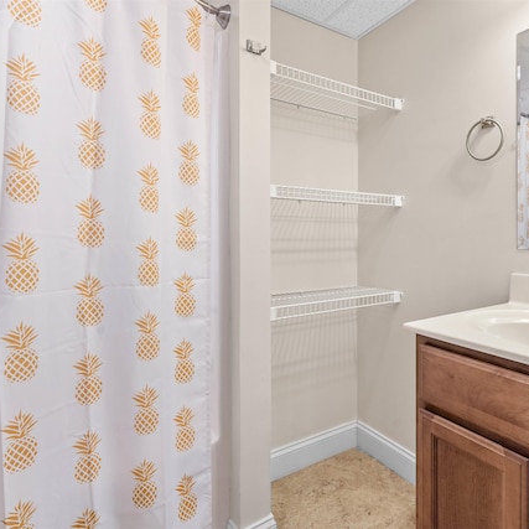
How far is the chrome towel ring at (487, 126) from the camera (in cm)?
144.9
